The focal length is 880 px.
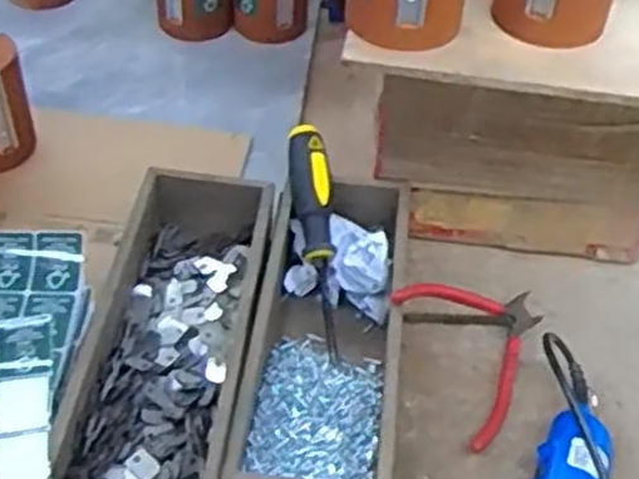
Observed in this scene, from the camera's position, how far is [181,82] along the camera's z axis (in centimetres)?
91.2

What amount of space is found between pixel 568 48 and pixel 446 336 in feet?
0.753

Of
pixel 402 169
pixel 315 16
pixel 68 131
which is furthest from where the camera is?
pixel 315 16

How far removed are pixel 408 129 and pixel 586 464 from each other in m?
0.281

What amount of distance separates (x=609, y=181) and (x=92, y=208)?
411 mm

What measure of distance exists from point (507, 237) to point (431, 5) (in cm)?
23.9

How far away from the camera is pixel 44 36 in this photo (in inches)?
36.08

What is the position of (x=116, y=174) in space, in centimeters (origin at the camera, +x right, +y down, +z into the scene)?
(-16.7, -5.3, 72.5)

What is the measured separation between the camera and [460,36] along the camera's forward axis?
60.0cm

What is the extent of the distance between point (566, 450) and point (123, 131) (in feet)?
1.497

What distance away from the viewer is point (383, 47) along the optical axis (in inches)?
22.85

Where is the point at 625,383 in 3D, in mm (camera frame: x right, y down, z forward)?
(225, 105, 649)

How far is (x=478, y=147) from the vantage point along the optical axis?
0.677 m

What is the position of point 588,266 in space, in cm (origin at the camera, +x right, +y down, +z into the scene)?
(22.4, 2.2, 73.5)

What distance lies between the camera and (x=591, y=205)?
696 mm

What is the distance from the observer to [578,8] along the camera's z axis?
22.79 inches

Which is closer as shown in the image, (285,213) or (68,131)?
(285,213)

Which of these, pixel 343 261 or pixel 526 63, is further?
pixel 343 261

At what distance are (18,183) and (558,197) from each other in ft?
1.477

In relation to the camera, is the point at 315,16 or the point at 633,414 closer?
the point at 633,414

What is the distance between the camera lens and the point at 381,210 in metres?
0.712

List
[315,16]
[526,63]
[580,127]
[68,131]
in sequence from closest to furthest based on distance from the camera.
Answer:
[526,63], [580,127], [68,131], [315,16]

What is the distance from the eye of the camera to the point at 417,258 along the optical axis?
2.361 feet
